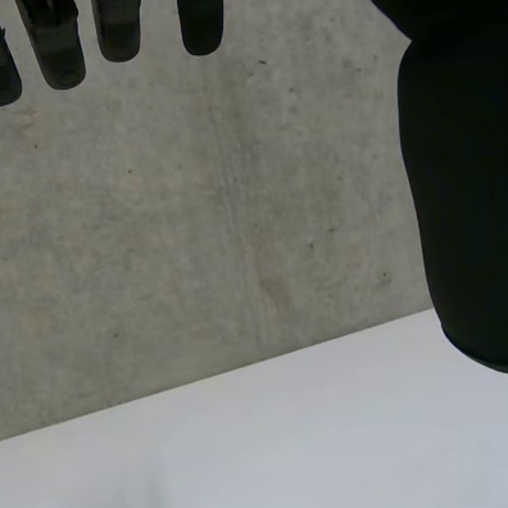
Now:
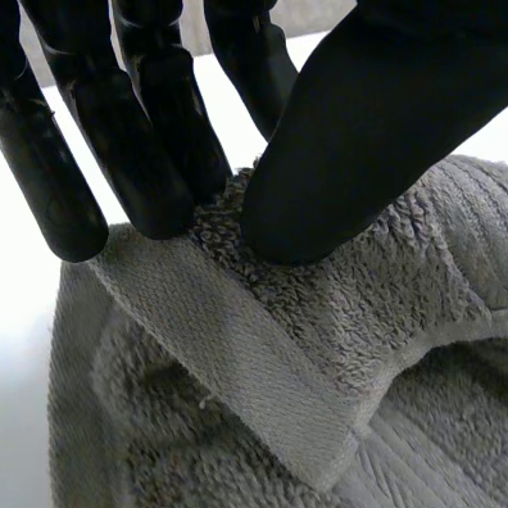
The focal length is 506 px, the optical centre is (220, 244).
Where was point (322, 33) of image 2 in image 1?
[372, 330]
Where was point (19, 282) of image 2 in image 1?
out of view
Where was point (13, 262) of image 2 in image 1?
out of view
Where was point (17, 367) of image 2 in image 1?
out of view
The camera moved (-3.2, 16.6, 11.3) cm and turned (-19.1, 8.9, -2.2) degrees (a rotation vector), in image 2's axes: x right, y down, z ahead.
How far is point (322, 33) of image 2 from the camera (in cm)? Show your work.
In image 1: (372, 330)
Lens distortion: small
With the camera's turn undone = (372, 330) rotated by (19.1, -8.9, 2.2) degrees = (289, 164)
Shift in y = 164 − 33 = 131 px
Pixels from centre = 164 − 244 = -80 px
Depth = (focal length × move down − pixels from centre × move ahead) ÷ shift = (506 × 16.6 − (-80) × 11.3) ÷ 131 = (8399.6 − (-904)) ÷ 131 = 9303.6 ÷ 131 = 71.0 cm
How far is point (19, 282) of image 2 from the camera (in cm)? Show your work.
In image 1: out of view, so can't triangulate
Depth ≈ 30.5 cm
